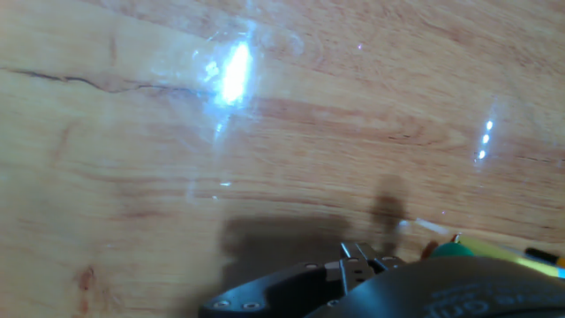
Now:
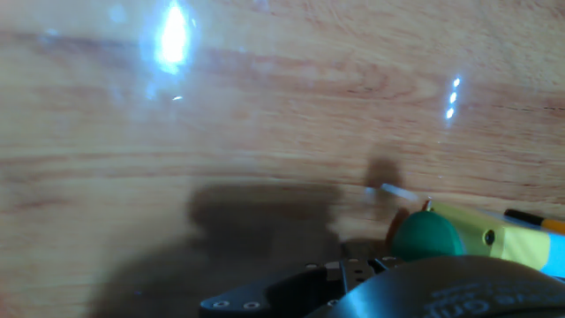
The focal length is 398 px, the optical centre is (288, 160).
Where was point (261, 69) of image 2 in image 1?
[319, 116]
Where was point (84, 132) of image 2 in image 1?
[178, 160]
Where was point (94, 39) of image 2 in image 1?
[193, 89]
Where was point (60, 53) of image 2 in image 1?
[167, 99]
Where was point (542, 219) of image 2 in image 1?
[557, 257]
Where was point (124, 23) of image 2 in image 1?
[215, 78]
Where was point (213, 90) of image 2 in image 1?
[279, 132]
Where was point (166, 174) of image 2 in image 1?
[237, 197]
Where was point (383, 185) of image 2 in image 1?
[417, 219]
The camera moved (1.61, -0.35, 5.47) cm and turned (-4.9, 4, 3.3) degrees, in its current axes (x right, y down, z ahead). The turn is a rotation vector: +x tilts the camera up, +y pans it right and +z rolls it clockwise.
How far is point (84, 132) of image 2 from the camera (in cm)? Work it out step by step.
In image 1: (178, 160)
Lens distortion: small
With the camera's turn undone = (178, 160) rotated by (4.9, -4, -3.3) degrees = (146, 133)
Shift in x = 146 − 84 = 62 px
Pixels from centre = 146 − 288 = -142 px
Depth = (focal length × move right − pixels from centre × move ahead) / shift = (398 × 1.61 − (-142) × 5.47) / 62 = (640.78 − (-776.74)) / 62 = 1417.52 / 62 = 22.9 cm
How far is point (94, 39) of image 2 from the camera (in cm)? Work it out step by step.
In image 1: (193, 89)
Lens distortion: small
With the camera's turn undone = (193, 89) rotated by (4.9, -4, -3.3) degrees = (156, 58)
Shift in x = 156 − 94 = 62 px
Pixels from centre = 156 − 288 = -132 px
Depth = (focal length × move right − pixels from centre × move ahead) / shift = (398 × 1.61 − (-132) × 5.47) / 62 = (640.78 − (-722.04)) / 62 = 1362.82 / 62 = 22.0 cm
